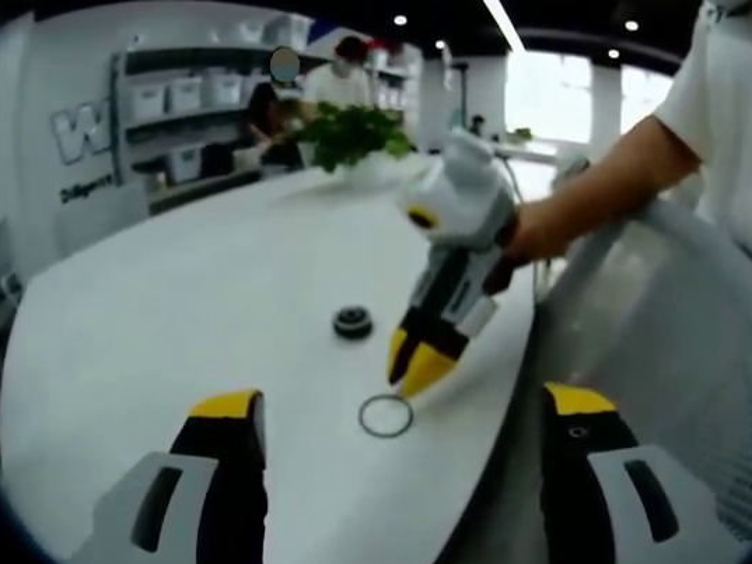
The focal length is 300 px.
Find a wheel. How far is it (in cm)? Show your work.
Pixel: (353, 322)
Edge pixels: (332, 322), (371, 322)
Apparent size = 371 − 332 = 39 px
Physical size ≈ 4.2 cm
Depth = focal length × physical size / apparent size = 300 × 4.2 / 39 = 32.3 cm
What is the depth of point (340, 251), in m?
0.518
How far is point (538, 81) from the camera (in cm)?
407.9
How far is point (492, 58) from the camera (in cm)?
433.0
